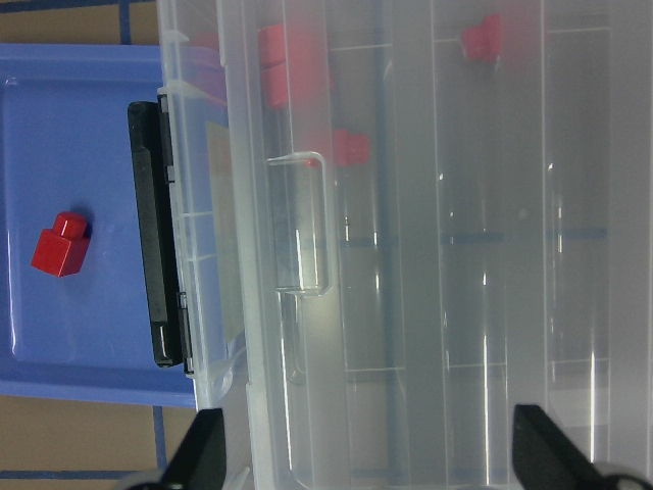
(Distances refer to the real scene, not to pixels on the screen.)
Question: Please give distance of point (117, 396) from point (63, 393). Tell me briefly.
Answer: Best guess: 5.5 cm.

Question: depth from camera for point (514, 453)
Tell me briefly.
Answer: 14.5 cm from the camera.

Question: Distance of point (130, 344) from the lens? Tell me briefly.
Answer: 47.6 cm, roughly.

Question: Check whether the distance from the camera to point (32, 340) is below 30 cm. Answer yes or no.
Answer: no

Question: What is the true 3D distance from point (514, 453) to point (32, 340)? Tell me briefly.
Answer: Roughly 49.6 cm in a straight line.

